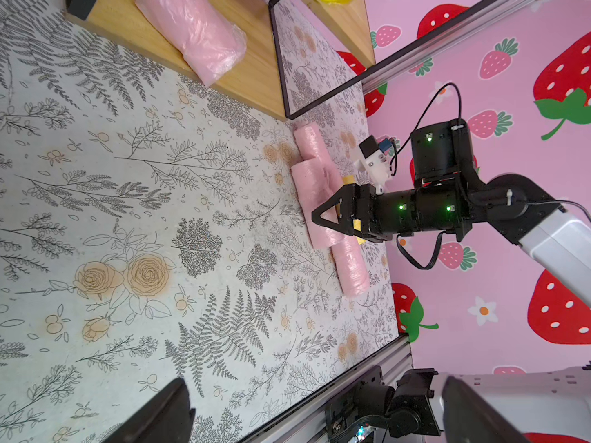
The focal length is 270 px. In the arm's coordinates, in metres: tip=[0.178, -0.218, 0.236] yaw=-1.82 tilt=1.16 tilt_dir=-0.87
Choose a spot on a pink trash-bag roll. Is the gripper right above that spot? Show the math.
Pink trash-bag roll: at (172, 3)
Where the gripper would land: (100, 364)
Error right in the image ≈ -0.033 m (measured in the arm's xy plane; from this camera angle, the point appears right of the landing spot)
Error up in the image ≈ 0.312 m
Image right, in the arm's axes = (cos(yaw), sin(yaw)) = (cos(-1.82), sin(-1.82)) = (-0.247, -0.969)
Image up, in the arm's axes = (-sin(yaw), cos(yaw)) = (0.969, -0.247)
Move = error right × image right + error up × image up = -0.033 × (-0.247, -0.969) + 0.312 × (0.969, -0.247) = (0.310, -0.045) m
Goal = tip + move = (0.178, -0.218) + (0.310, -0.045) = (0.488, -0.263) m
Length of the move = √(0.310² + (-0.045)²) = 0.313 m
Lined up (within 0.02 m)? 0.313 ≥ 0.02, so no
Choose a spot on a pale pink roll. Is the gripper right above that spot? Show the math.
Pale pink roll: at (351, 266)
Where the gripper would land: (100, 364)
Error right in the image ≈ 0.344 m
Error up in the image ≈ 0.140 m
Image right, in the arm's axes = (cos(yaw), sin(yaw)) = (cos(-1.82), sin(-1.82)) = (-0.247, -0.969)
Image up, in the arm's axes = (-sin(yaw), cos(yaw)) = (0.969, -0.247)
Move = error right × image right + error up × image up = 0.344 × (-0.247, -0.969) + 0.140 × (0.969, -0.247) = (0.051, -0.368) m
Goal = tip + move = (0.178, -0.218) + (0.051, -0.368) = (0.229, -0.586) m
Length of the move = √(0.051² + (-0.368)²) = 0.372 m
Lined up (within 0.02 m)? 0.372 ≥ 0.02, so no
